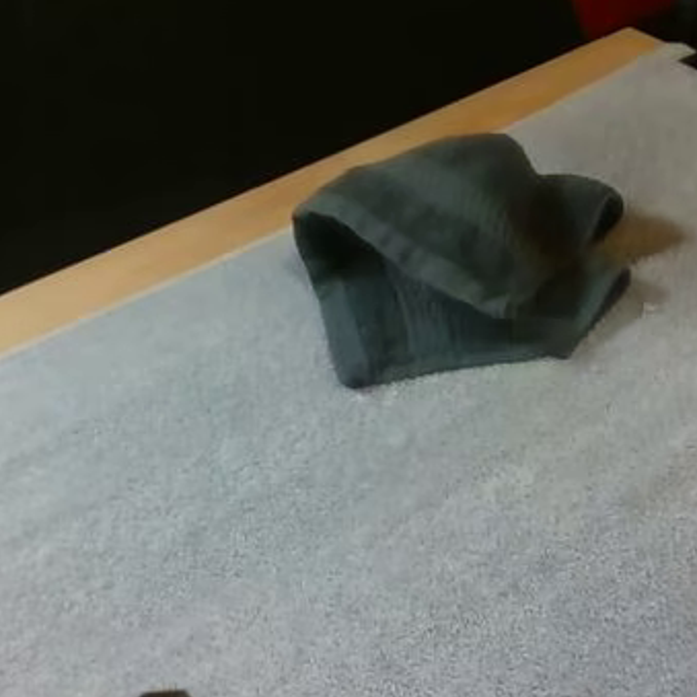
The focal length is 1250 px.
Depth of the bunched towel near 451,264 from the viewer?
Somewhere near 62.4 centimetres.
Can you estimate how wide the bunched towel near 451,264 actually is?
Just about 16.8 centimetres.
